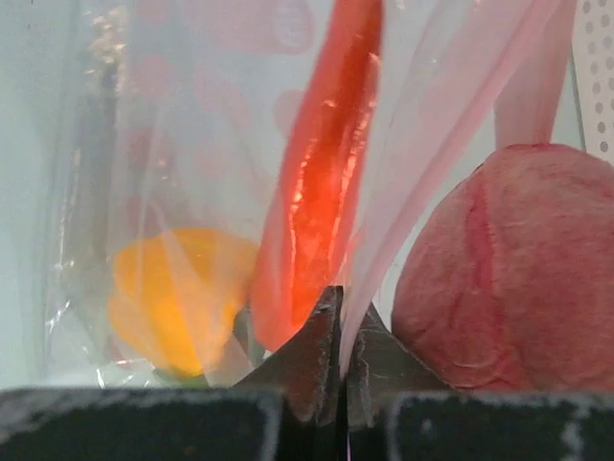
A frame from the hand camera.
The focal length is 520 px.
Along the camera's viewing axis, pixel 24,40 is 0.297 metres out.
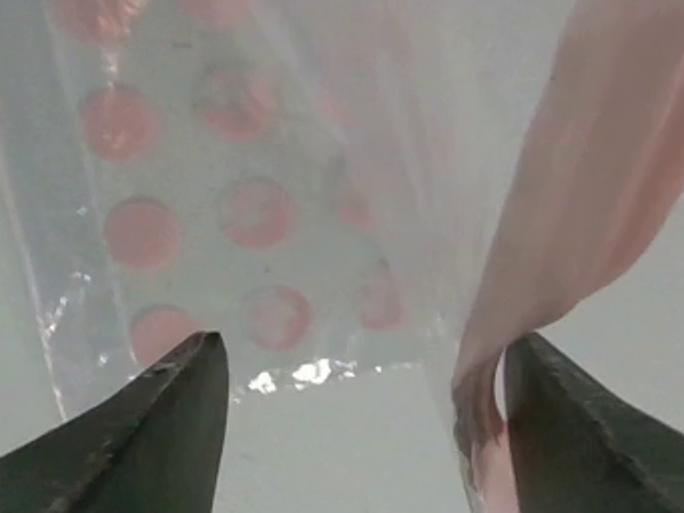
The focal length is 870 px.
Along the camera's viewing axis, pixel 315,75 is 0.305 metres out.
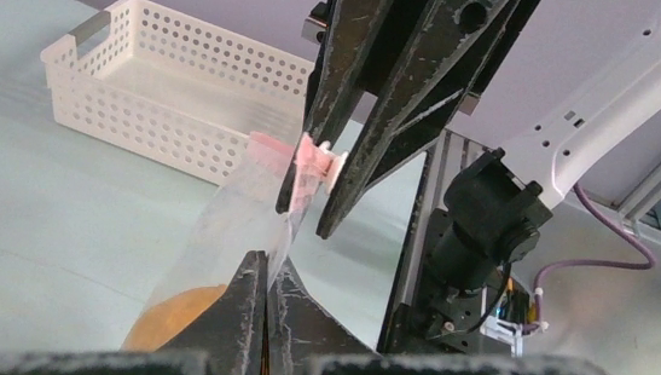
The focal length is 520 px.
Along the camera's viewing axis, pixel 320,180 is 0.166 metres out.
